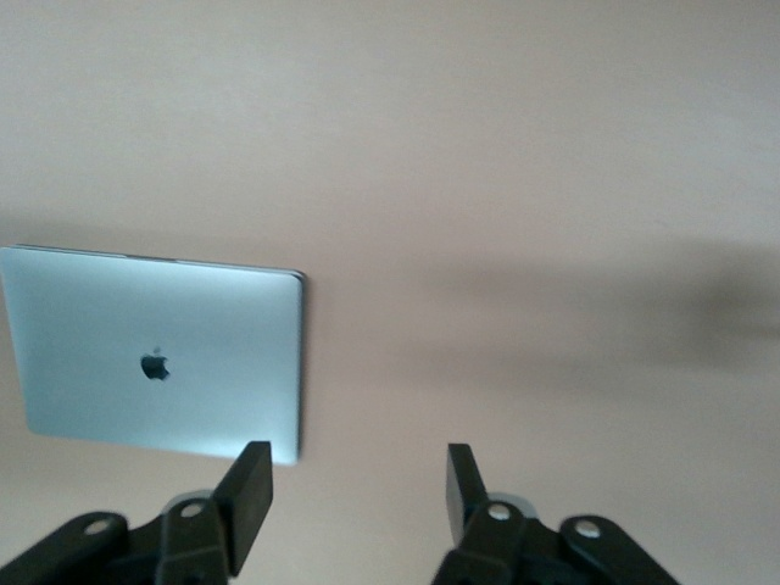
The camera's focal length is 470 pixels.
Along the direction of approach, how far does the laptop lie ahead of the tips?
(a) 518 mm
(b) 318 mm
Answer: (b) 318 mm
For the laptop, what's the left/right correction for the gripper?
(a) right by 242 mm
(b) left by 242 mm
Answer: (b) left by 242 mm
